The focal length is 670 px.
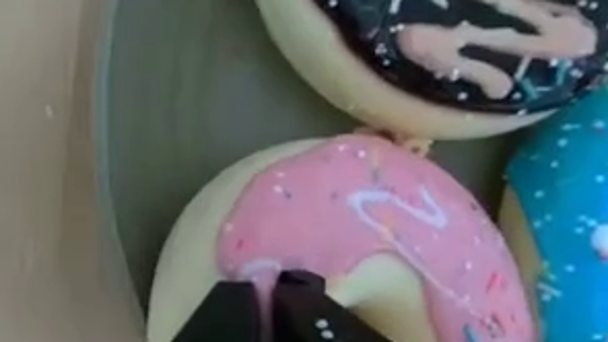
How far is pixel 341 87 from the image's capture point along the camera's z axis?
0.402 ft

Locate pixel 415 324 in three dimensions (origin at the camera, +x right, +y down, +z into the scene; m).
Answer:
(0.017, 0.024, 0.108)

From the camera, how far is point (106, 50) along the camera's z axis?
135 mm

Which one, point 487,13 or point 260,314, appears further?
point 487,13

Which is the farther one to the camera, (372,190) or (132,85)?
(132,85)

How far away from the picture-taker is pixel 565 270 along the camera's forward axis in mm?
135

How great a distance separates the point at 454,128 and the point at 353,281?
40 mm

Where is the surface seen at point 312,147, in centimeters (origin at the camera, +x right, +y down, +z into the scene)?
(0.1, -0.4, 11.3)

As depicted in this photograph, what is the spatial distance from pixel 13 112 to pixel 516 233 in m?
0.104

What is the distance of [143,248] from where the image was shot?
5.21 inches

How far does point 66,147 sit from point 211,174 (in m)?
0.031

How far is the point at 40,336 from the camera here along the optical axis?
5.35 inches

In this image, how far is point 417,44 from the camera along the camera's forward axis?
0.122m

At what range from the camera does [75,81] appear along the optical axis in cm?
13.6

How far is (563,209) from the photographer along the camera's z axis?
136 millimetres

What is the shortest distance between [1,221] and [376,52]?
0.270ft

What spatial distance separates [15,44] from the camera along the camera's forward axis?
0.431 ft

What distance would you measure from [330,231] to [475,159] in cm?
5.2

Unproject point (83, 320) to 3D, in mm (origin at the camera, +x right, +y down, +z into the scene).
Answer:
(-48, 32, 138)

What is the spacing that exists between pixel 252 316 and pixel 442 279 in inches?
1.48
